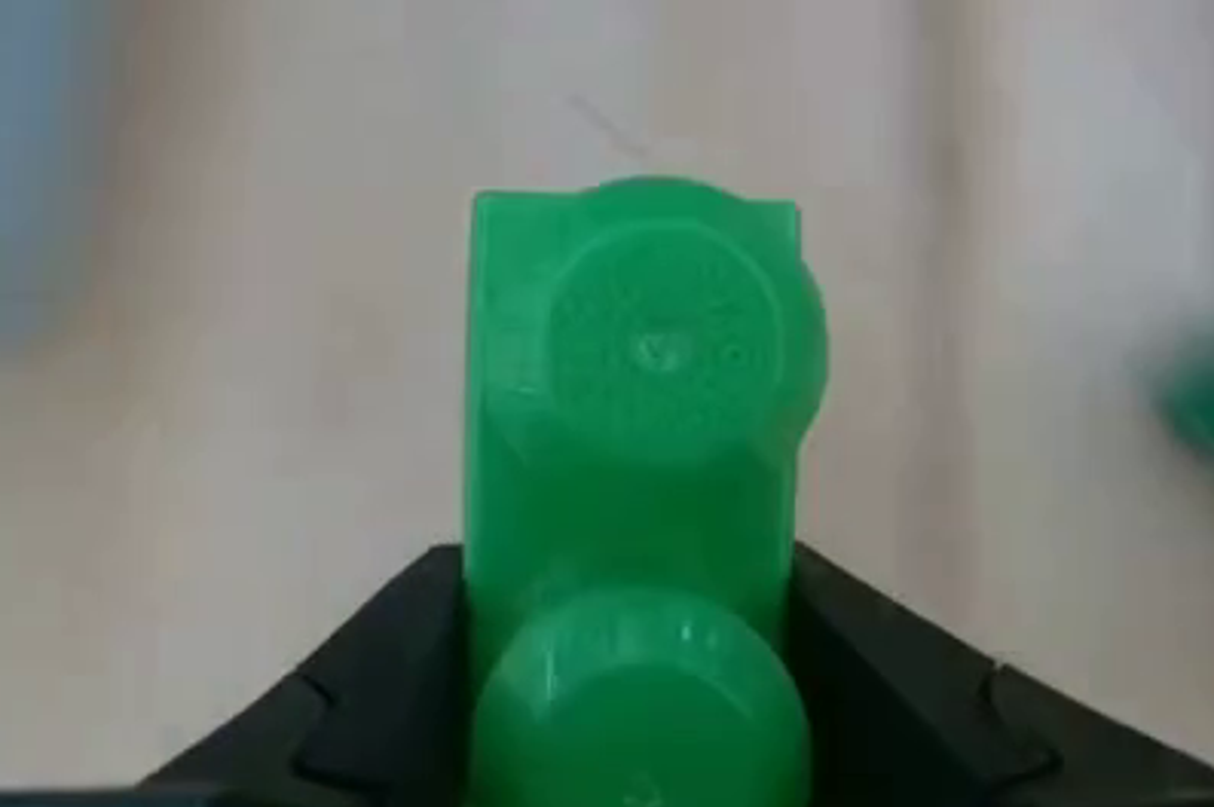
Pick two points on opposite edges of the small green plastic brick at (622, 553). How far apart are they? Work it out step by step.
True span ≈ 2.8 cm
Endpoints: (465, 551), (789, 557)
Span in the image = sqrt((789 - 465)^2 + (557 - 551)^2) = 324 px
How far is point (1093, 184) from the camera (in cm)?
16.5
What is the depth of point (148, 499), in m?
0.185
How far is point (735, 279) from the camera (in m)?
0.077
